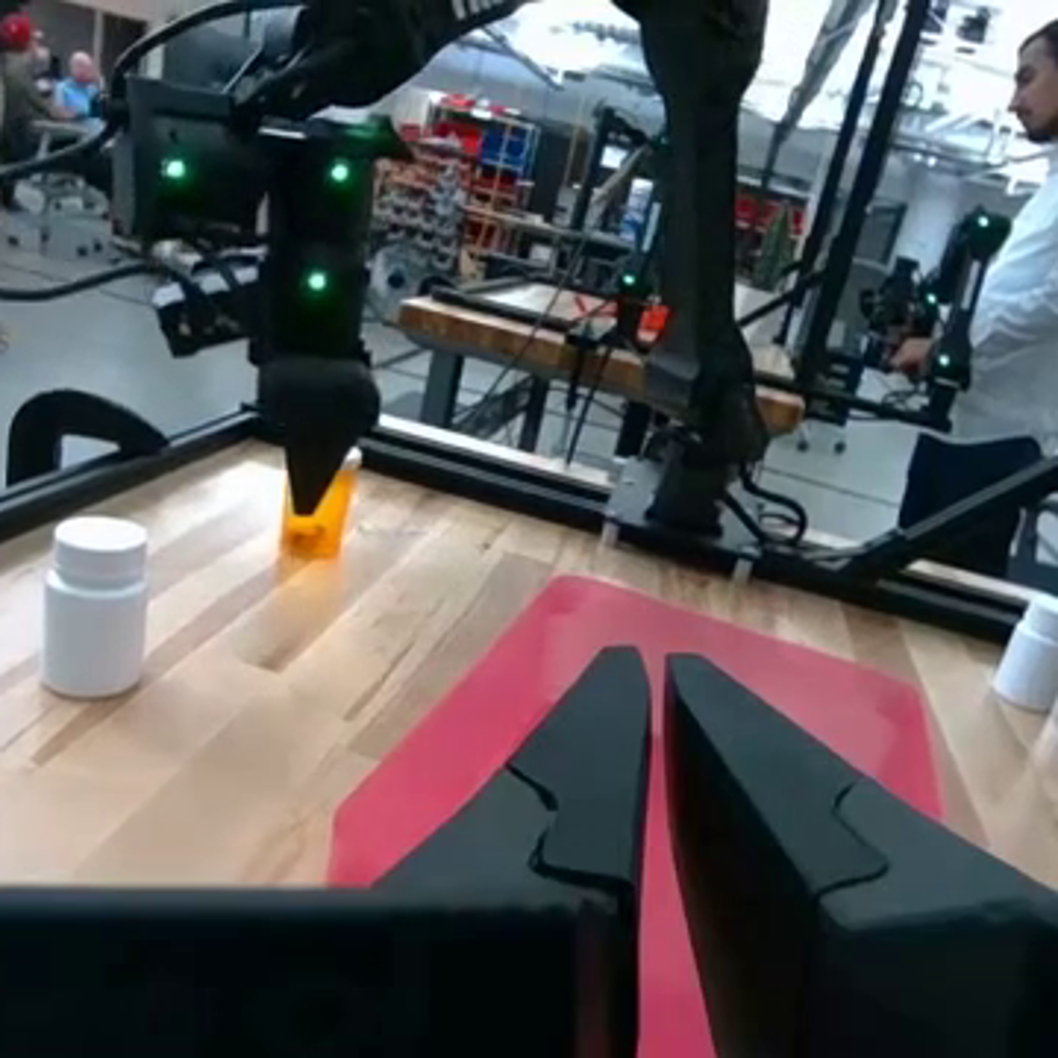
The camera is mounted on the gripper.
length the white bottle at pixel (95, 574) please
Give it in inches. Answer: 3.1 inches
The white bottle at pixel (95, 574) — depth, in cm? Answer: 39.1 centimeters
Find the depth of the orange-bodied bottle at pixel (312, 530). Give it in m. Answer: 0.601 meters
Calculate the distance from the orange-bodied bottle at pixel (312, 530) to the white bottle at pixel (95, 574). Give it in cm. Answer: 21.4 centimeters
